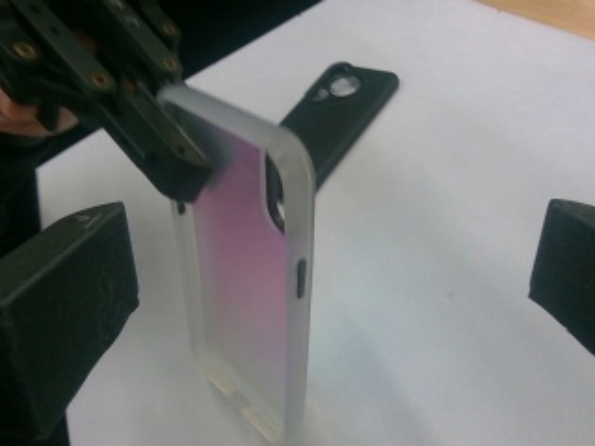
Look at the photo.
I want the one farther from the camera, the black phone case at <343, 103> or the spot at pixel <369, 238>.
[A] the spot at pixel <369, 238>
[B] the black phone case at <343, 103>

B

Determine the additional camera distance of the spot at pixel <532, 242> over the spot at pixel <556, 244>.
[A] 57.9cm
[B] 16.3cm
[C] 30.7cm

B

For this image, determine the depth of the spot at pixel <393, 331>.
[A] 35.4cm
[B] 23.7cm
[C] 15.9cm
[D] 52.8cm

B

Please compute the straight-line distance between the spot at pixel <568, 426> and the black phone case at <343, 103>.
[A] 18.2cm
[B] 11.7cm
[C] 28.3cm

C

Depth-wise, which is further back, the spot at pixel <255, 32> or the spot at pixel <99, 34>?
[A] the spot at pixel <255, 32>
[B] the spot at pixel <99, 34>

A

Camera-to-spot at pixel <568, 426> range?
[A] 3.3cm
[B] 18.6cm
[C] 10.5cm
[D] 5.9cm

B

